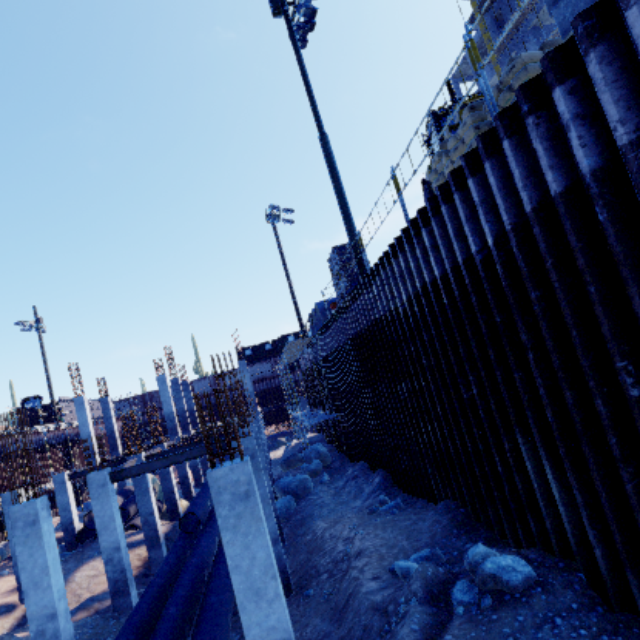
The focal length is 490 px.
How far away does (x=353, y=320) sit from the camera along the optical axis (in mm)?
15839

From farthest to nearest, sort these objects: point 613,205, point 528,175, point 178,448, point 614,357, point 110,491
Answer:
point 178,448
point 110,491
point 528,175
point 614,357
point 613,205

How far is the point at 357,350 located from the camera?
657 inches

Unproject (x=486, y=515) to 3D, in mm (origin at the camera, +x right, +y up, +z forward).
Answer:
(3135, -3667, 9331)

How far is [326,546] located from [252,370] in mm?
51339

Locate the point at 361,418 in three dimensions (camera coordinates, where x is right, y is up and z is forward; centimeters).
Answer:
(160, -374, 1886)

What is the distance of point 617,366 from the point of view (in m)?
4.85

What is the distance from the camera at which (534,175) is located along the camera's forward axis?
17.9 feet

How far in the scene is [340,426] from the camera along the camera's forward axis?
25146 millimetres

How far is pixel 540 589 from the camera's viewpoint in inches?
251

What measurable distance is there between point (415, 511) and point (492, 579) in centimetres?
575

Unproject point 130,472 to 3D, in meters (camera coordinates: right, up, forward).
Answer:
(-6.26, -5.03, 16.51)

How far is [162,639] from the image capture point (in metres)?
8.98

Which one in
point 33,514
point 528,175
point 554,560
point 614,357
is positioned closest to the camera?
point 614,357

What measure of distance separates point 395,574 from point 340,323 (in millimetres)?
10377

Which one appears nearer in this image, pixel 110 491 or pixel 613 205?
pixel 613 205

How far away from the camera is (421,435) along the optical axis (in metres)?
12.0

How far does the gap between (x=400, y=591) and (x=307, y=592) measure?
3409 millimetres

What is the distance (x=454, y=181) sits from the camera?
7096mm

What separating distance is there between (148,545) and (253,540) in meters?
16.1

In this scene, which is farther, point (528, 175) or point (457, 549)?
point (457, 549)

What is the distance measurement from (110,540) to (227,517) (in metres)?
11.2

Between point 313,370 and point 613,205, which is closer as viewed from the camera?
point 613,205
